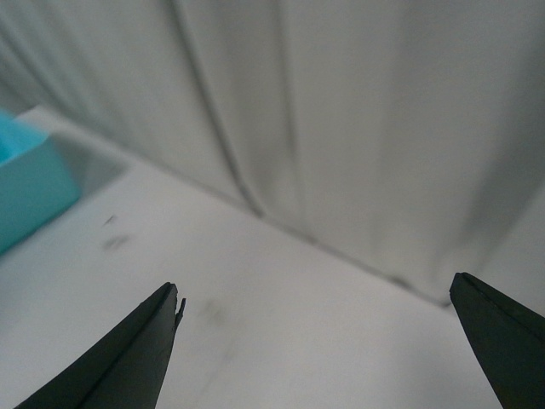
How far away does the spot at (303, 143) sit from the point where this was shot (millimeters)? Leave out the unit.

259

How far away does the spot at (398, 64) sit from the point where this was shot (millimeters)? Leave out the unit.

170

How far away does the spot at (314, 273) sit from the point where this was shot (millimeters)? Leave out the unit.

372

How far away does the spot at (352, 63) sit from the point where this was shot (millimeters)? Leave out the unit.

184

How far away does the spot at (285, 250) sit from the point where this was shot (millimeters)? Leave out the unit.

396

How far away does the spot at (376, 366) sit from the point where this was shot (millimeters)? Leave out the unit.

301

